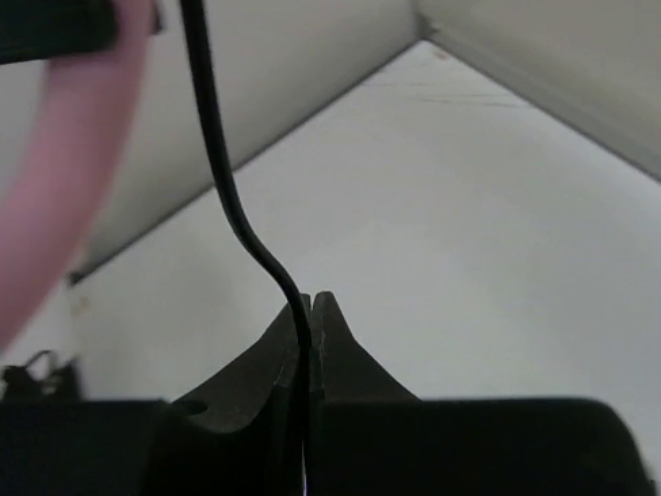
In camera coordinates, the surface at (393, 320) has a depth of 59.8 cm.
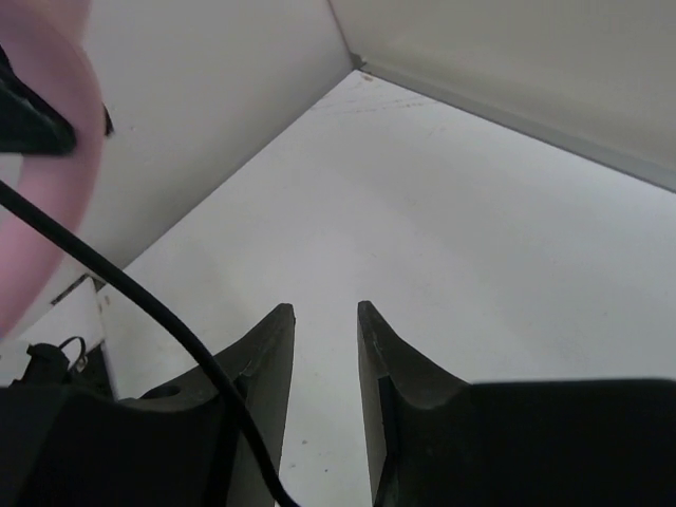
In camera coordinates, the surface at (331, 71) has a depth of 93.2 cm.
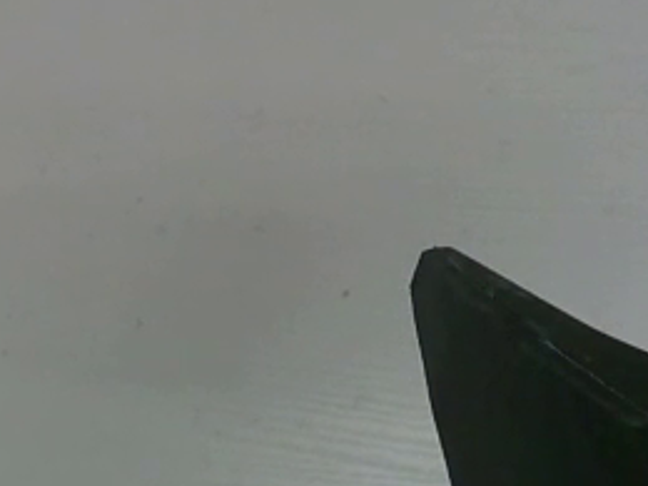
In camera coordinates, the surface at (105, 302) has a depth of 42.0 cm.
